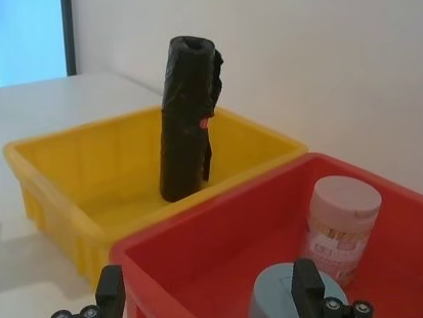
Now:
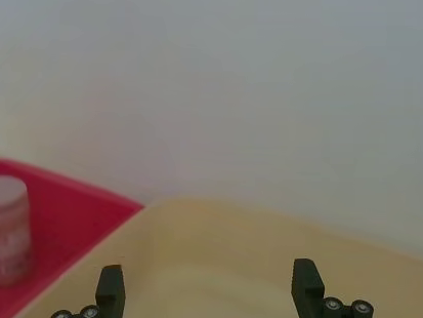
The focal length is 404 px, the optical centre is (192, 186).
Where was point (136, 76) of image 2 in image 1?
out of view
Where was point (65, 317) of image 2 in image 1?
on the gripper
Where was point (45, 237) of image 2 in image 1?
hidden
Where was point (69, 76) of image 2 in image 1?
[391, 70]
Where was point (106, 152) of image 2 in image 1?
[413, 157]
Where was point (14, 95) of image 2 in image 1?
[308, 84]
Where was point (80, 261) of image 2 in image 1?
out of view
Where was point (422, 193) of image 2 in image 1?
out of view
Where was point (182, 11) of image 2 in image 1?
out of view
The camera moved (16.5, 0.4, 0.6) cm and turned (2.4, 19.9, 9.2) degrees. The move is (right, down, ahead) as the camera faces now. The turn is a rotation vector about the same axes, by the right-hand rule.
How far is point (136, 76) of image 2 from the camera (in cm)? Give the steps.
In image 1: out of view, so can't triangulate
Depth ≈ 39.9 cm
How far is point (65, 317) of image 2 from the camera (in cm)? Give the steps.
In image 1: it moves with the camera, so can't triangulate
Depth ≈ 15.0 cm
